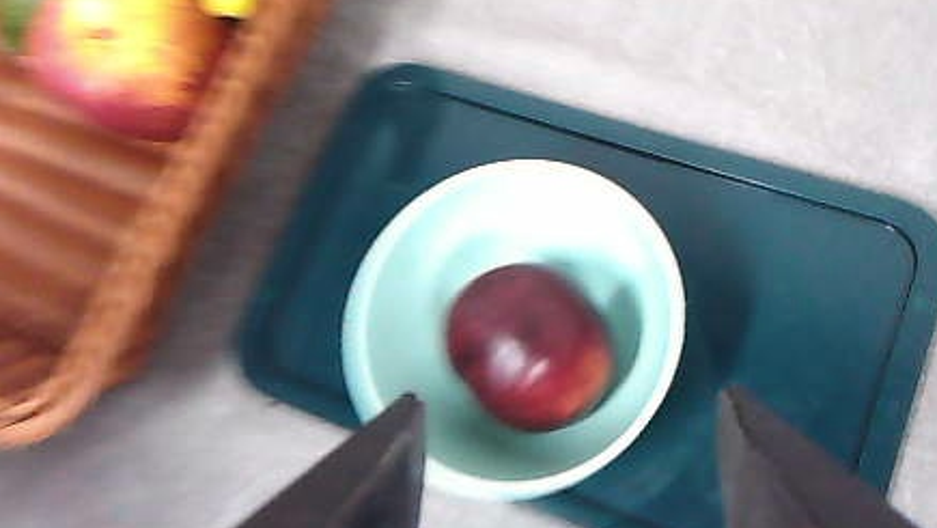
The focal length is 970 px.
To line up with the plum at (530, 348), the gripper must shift left.
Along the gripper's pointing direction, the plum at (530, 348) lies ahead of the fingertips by 19 cm.
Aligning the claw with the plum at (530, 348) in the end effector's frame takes 1 cm left and 10 cm down.
